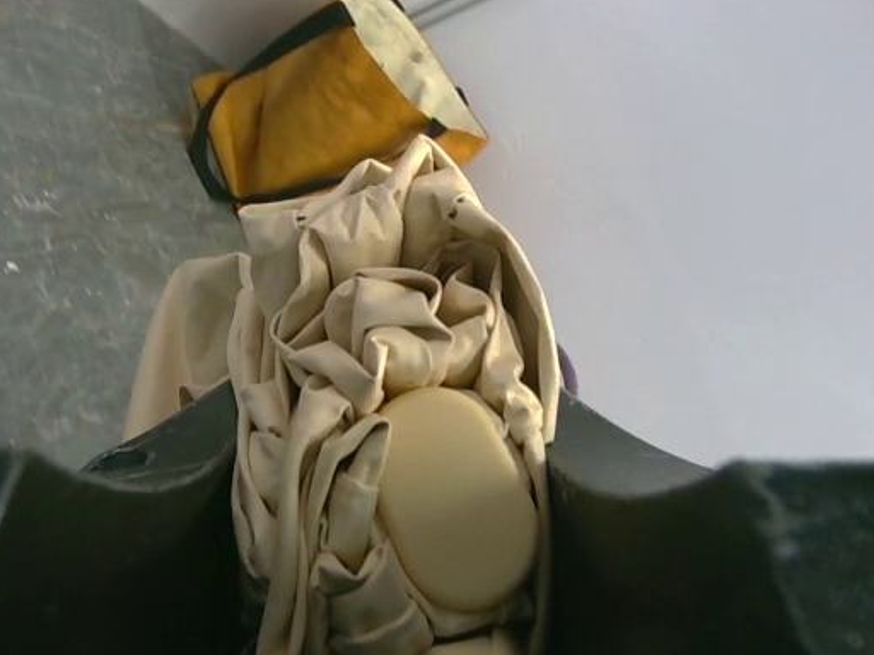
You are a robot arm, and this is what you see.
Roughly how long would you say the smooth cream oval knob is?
About 2.5 centimeters
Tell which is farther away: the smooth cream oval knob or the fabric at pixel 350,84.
The fabric
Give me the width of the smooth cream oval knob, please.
About 1.6 centimeters
